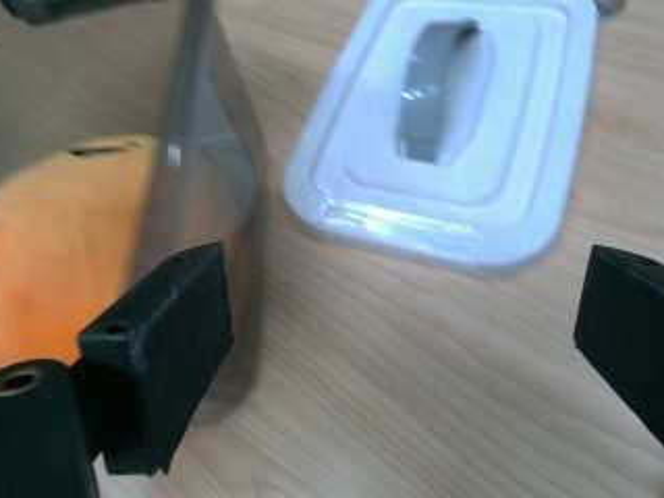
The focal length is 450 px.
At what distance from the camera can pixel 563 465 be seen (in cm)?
19.4

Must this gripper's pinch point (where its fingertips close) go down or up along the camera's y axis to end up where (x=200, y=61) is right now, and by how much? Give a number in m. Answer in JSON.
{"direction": "up", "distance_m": 0.080}

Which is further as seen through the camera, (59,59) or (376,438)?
(59,59)

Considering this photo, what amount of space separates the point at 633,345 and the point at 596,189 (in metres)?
0.204

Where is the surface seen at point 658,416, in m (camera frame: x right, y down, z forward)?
(0.056, 0.029, 0.073)

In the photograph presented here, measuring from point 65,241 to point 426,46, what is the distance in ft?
0.713

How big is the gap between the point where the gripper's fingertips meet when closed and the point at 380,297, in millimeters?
140

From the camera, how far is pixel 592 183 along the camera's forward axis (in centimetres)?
25.3

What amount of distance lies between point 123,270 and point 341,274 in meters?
0.125

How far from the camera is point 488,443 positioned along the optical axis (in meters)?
0.205

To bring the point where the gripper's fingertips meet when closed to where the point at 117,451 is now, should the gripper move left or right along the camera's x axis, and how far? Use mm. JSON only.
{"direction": "left", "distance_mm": 48}

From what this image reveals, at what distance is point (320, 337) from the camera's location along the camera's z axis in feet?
0.811

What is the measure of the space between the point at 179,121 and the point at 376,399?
0.156 metres

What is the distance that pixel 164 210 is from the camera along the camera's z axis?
0.511 ft

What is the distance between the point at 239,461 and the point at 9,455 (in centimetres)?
19.5

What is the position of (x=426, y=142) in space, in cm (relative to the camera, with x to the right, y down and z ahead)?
(5.7, -6.4, 26.6)

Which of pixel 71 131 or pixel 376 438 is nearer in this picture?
pixel 376 438

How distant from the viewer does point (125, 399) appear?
0.223 feet

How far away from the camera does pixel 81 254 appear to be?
0.554ft

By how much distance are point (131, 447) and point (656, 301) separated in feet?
0.290

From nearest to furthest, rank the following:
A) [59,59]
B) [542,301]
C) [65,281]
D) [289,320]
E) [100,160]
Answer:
[65,281] → [100,160] → [542,301] → [289,320] → [59,59]

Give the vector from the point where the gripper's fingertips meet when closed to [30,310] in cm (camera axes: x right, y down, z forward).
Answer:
(-12.0, 1.5, 5.0)

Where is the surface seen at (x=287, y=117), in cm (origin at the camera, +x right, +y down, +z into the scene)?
(-3.2, -9.6, 33.0)

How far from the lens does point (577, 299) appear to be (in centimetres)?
22.5

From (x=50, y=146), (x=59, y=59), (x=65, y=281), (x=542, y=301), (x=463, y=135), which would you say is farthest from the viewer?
(x=59, y=59)

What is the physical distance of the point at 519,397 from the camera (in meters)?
0.211
